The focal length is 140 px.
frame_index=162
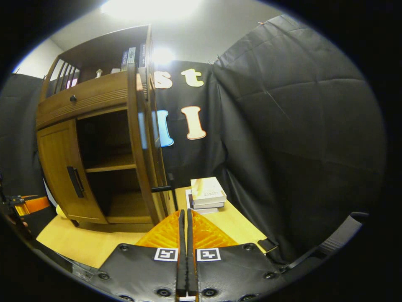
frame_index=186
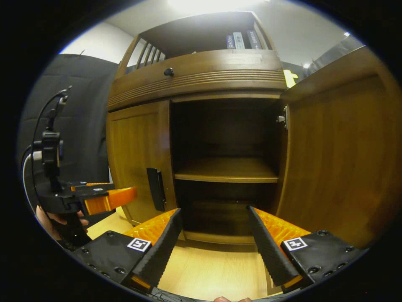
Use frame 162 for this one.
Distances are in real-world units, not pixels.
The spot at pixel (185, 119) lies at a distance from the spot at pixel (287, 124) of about 31.5 in.
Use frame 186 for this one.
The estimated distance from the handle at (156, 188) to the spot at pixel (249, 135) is 19.0 in.
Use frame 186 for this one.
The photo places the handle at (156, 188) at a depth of 12.5 in.
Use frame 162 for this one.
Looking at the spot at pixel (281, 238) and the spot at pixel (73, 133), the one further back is the spot at pixel (281, 238).
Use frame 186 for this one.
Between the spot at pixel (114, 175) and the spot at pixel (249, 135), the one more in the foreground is the spot at pixel (114, 175).
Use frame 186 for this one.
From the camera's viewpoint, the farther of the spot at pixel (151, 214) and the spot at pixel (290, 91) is the spot at pixel (151, 214).
